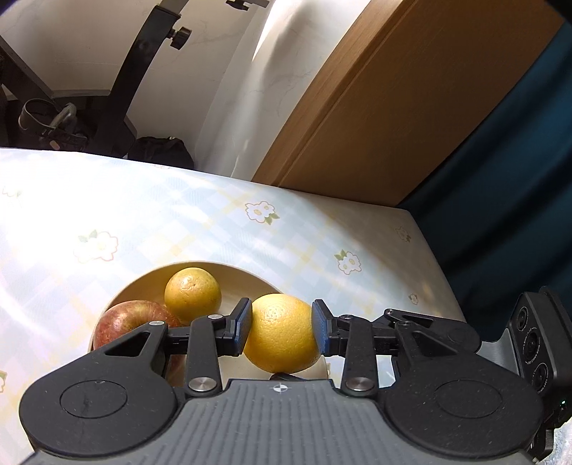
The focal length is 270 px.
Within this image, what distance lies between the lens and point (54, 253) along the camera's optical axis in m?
0.176

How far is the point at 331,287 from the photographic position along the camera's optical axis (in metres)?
0.317

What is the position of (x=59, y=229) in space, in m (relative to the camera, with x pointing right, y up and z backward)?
(-0.211, 0.012, -0.189)

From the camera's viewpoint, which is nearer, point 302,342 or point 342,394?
point 342,394

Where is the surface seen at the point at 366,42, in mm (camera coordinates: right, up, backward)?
(100, 236, -238)

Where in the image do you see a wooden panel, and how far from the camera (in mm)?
(375,118), 334 mm

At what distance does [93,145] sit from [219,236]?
0.527 metres

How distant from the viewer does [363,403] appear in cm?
5.4

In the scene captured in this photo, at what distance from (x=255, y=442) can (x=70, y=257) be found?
0.232 meters

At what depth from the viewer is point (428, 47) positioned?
233mm

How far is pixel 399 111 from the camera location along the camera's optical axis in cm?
32.7

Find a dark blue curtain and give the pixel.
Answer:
[518,179]

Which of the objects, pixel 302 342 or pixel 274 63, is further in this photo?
pixel 274 63

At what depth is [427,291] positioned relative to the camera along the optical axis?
1.386ft

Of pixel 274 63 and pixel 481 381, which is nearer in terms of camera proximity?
pixel 481 381

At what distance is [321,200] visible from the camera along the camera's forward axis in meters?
0.421

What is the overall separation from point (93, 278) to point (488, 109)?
2.102 feet

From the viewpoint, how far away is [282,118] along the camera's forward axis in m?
0.404

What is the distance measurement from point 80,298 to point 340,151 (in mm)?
374

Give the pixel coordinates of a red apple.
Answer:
(131, 322)

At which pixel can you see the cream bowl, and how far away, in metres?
[247,275], 0.236 metres
